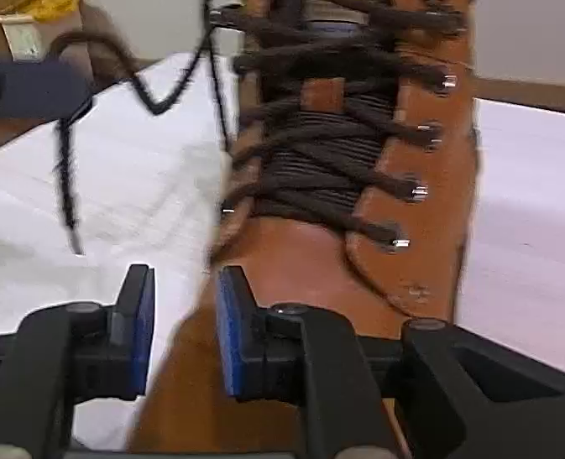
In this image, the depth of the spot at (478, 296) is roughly 306 millimetres.
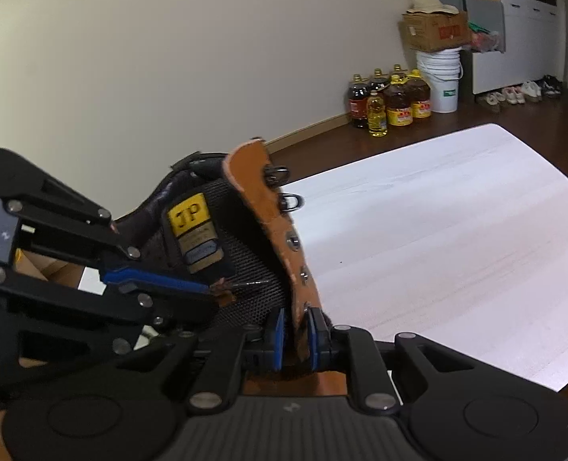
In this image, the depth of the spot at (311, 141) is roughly 1775 millimetres.
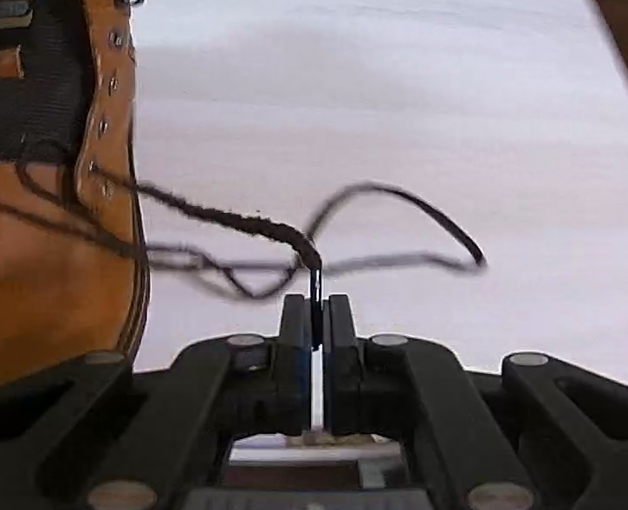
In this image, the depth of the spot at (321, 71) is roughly 440 millimetres.
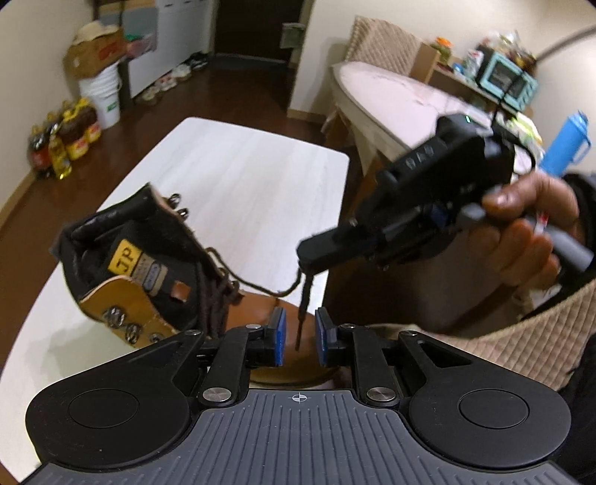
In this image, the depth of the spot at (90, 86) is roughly 1192 millimetres.
